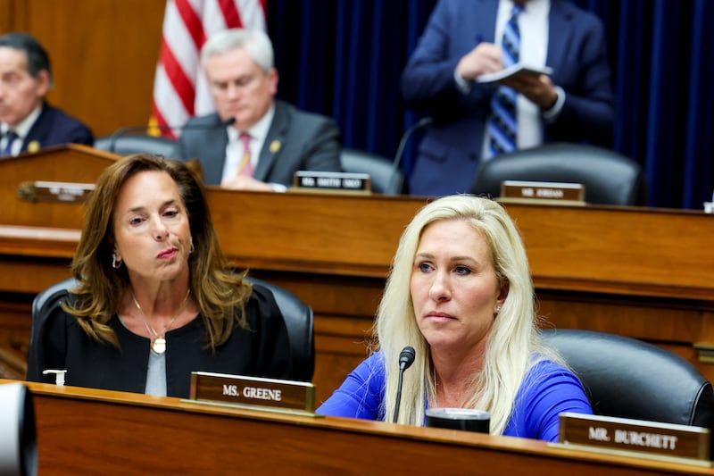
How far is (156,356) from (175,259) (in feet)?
0.78

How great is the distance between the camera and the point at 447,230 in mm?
3745

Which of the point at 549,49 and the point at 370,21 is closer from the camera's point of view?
the point at 549,49

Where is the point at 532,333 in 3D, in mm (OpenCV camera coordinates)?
(354, 192, 3764)

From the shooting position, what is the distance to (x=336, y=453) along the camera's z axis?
104 inches

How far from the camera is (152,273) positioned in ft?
14.7

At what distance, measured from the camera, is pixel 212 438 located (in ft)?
9.12

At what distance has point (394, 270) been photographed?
3.84 metres

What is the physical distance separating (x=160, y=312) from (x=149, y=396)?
1621 millimetres

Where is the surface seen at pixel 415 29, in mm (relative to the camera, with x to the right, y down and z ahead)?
(296, -1056, 9445)

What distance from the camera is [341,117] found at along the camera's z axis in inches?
387

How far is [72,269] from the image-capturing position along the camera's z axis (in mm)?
4623

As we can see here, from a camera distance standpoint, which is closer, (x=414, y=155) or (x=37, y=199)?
(x=37, y=199)

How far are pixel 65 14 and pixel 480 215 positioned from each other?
688 cm

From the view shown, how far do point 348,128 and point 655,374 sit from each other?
623cm

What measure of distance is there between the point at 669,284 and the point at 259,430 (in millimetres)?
2490

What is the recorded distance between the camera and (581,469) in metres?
2.42

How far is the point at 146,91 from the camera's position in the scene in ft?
33.7

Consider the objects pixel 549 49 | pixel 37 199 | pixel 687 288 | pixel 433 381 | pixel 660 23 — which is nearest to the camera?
pixel 433 381

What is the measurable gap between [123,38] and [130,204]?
229 inches

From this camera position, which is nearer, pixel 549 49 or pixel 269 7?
pixel 549 49

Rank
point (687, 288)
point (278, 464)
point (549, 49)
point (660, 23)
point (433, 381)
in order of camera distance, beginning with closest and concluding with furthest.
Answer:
point (278, 464) → point (433, 381) → point (687, 288) → point (549, 49) → point (660, 23)

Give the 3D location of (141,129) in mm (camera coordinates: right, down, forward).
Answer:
(-821, -415, 7110)
